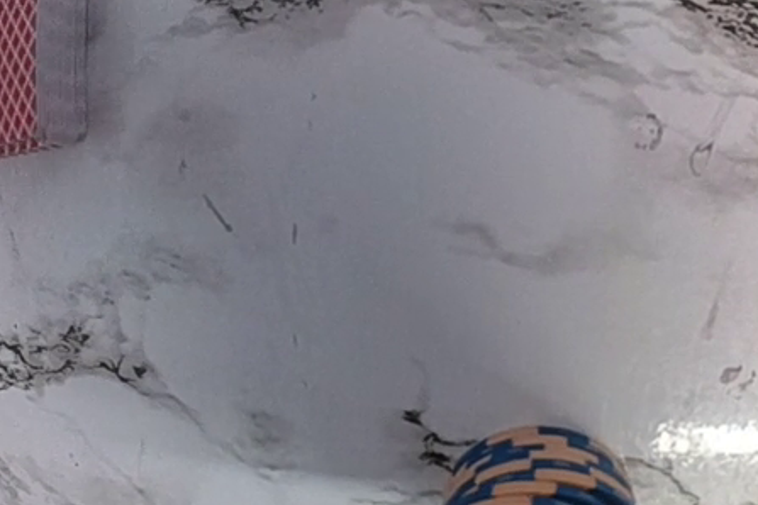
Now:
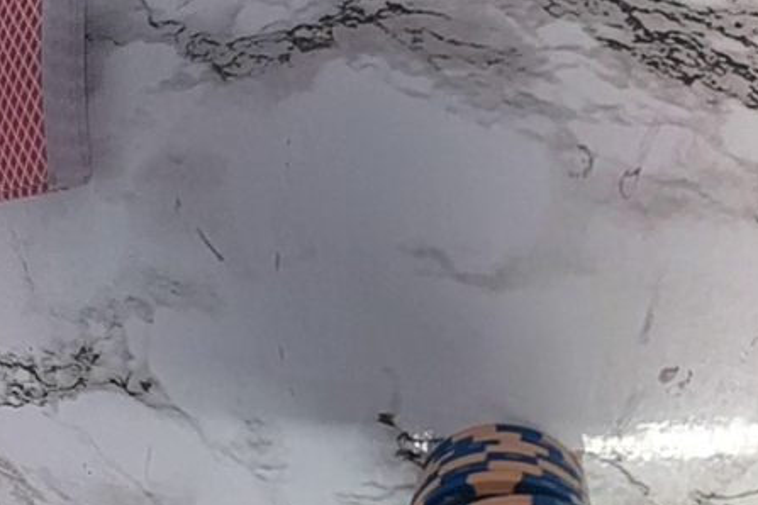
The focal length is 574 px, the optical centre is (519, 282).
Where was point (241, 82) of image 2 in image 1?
[262, 28]
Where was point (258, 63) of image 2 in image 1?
[283, 7]
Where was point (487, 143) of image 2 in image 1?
[544, 105]
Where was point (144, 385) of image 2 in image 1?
[138, 370]
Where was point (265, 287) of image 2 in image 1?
[279, 262]
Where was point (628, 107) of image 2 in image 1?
[702, 74]
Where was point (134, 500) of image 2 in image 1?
[125, 496]
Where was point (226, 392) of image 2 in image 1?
[229, 381]
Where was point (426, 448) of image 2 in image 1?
[456, 451]
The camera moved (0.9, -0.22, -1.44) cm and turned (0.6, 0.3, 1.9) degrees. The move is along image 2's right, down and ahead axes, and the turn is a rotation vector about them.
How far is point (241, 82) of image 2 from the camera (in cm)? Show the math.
In image 1: (262, 28)
Lens distortion: too large to triangulate
Depth by eye ≈ 10.6 cm
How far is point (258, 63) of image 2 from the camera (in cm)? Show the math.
In image 1: (283, 7)
Lens distortion: too large to triangulate
Depth by eye ≈ 10.5 cm
